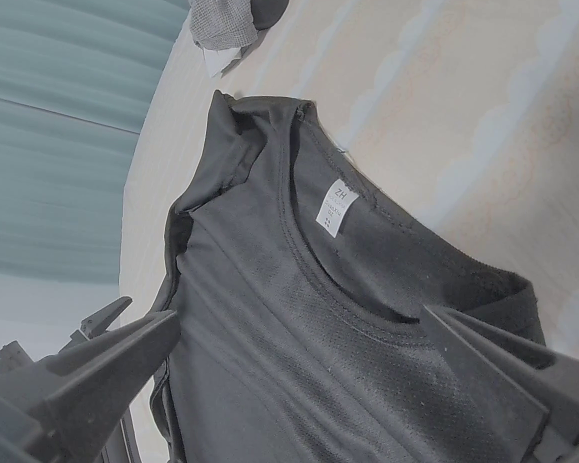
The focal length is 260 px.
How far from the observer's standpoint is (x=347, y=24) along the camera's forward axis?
15.6cm

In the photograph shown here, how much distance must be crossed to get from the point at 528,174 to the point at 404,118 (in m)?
0.070

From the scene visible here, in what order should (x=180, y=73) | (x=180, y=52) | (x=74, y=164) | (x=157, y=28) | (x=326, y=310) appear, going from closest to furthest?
1. (x=326, y=310)
2. (x=180, y=73)
3. (x=180, y=52)
4. (x=157, y=28)
5. (x=74, y=164)

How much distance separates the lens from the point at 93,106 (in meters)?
1.138

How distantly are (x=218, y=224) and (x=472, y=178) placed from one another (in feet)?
0.725

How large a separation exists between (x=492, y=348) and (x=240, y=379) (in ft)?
0.712

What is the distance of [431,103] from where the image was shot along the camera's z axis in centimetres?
11.3

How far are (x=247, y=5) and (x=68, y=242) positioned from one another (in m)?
2.310

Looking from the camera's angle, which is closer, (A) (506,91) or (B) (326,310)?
(A) (506,91)

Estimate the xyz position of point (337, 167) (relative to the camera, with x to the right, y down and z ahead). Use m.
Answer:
(0.031, -0.040, 0.158)

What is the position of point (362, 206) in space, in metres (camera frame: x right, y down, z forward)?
(0.041, -0.014, 0.143)

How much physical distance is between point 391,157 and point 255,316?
0.525 ft

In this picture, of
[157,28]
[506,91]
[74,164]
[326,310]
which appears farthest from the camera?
[74,164]

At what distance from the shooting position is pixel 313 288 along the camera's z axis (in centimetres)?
15.8

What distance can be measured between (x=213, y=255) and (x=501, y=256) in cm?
26.2

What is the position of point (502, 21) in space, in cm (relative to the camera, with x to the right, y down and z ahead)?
(10.7, -9.8, 7.7)

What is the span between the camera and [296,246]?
0.576 feet

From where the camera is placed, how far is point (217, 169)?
25.1 cm

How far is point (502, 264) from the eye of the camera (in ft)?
0.290

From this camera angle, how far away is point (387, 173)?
0.134 meters

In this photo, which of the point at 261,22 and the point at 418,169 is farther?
the point at 261,22

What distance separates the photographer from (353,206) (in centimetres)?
14.7

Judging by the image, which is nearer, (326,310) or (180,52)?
(326,310)
